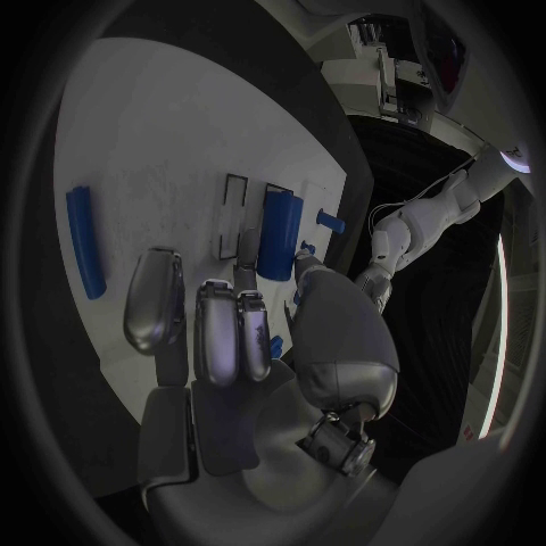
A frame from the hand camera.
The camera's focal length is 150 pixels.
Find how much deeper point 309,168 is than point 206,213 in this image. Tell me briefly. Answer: About 7.0 cm further away.
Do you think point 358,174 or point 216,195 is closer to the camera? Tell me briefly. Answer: Point 216,195, by the look of it.
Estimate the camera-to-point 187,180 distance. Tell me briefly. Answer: Maybe 9.1 cm.
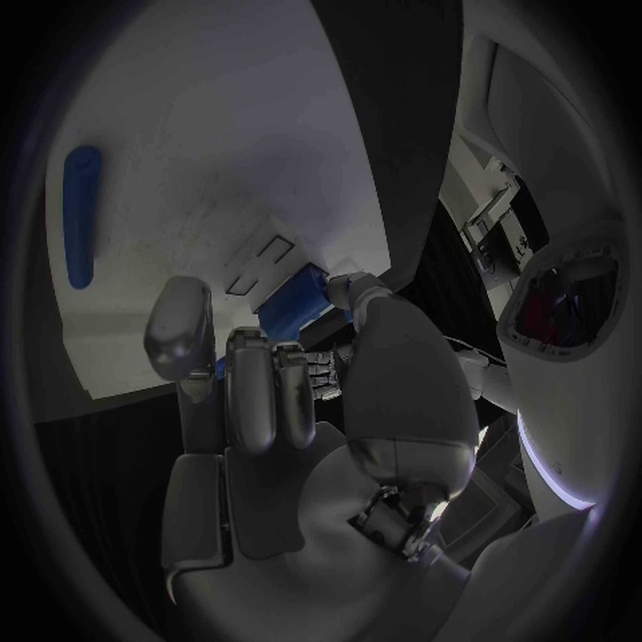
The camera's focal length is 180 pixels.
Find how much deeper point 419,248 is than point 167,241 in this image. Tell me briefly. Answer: About 25.1 cm further away.
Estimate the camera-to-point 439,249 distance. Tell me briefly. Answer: Maybe 106.3 cm.
